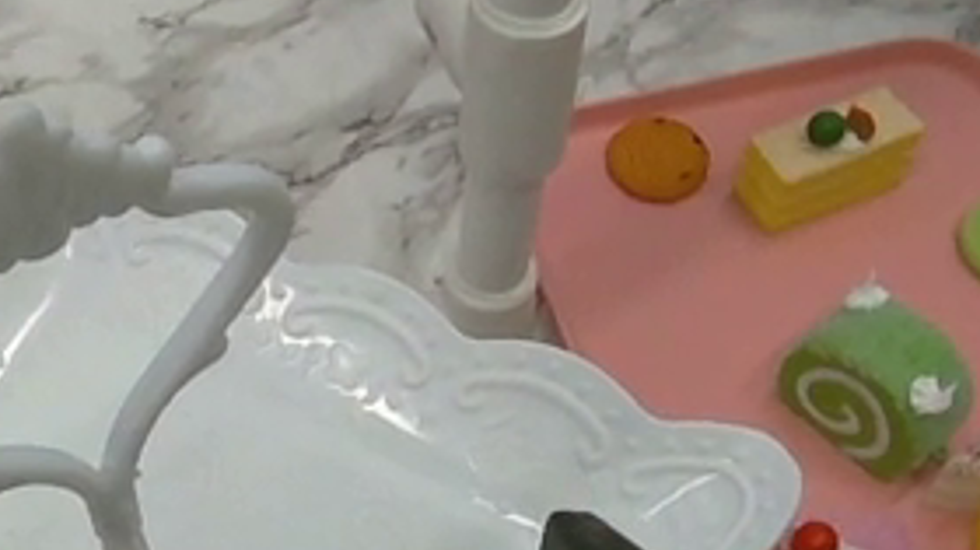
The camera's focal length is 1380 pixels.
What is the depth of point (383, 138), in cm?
59.4
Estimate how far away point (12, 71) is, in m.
0.633
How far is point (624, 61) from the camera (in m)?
0.609
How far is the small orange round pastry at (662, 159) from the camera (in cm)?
56.0
